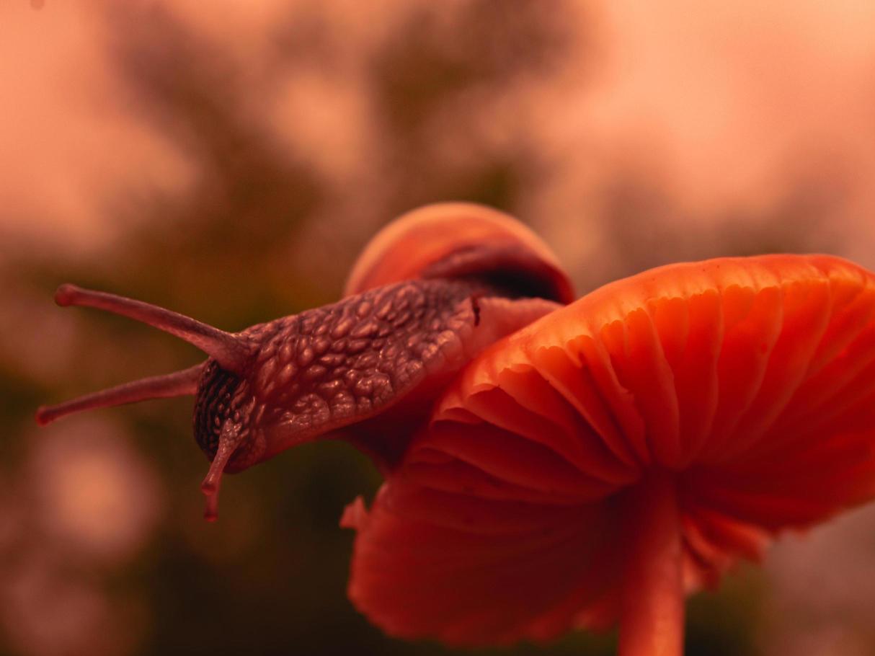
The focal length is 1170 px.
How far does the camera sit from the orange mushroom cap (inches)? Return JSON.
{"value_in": 3.3}
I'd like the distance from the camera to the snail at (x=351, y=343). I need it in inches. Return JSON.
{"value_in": 3.3}
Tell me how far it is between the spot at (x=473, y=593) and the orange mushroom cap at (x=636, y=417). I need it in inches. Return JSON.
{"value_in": 1.2}
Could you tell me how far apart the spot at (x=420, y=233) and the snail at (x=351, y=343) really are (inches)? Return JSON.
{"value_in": 0.8}
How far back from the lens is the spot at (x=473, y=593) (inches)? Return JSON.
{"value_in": 4.2}
